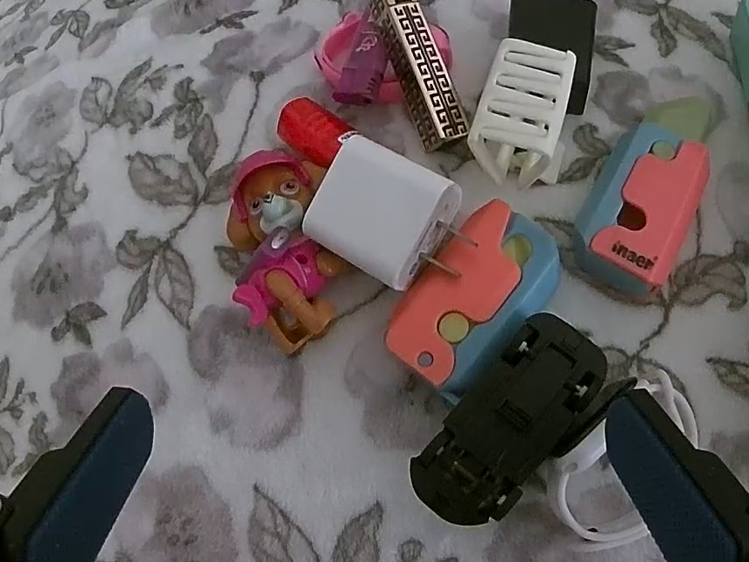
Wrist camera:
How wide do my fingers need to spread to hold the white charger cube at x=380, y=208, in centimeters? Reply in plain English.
The white charger cube at x=380, y=208 is approximately 4.7cm in width.
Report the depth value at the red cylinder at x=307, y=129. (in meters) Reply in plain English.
From where the picture was taken, the red cylinder at x=307, y=129 is about 0.222m away.
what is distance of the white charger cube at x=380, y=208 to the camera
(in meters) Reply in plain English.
The camera sees the white charger cube at x=380, y=208 at a depth of 0.179m.
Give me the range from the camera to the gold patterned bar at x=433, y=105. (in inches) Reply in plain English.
The gold patterned bar at x=433, y=105 sits 8.4in from the camera.
